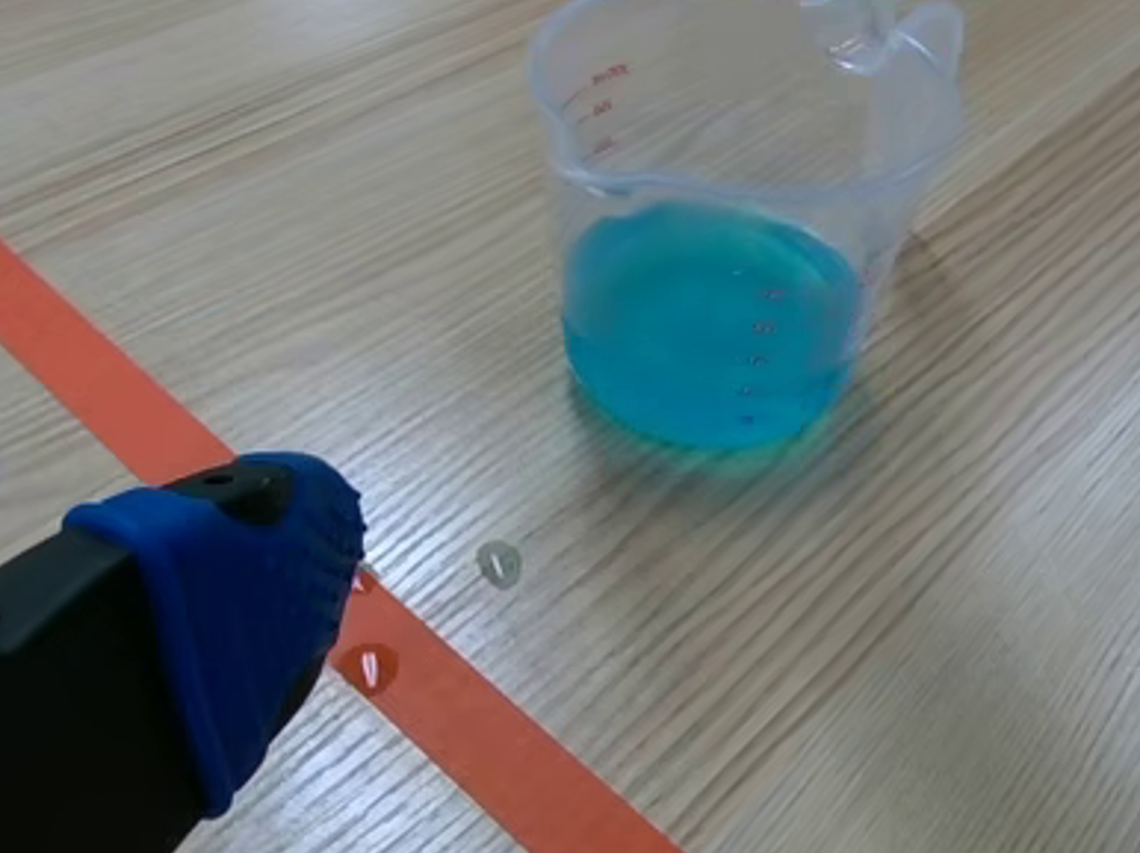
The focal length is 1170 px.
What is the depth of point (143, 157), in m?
0.35
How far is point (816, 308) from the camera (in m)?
0.26
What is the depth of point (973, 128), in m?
0.41
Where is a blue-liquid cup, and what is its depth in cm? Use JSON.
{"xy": [748, 137], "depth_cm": 31.1}
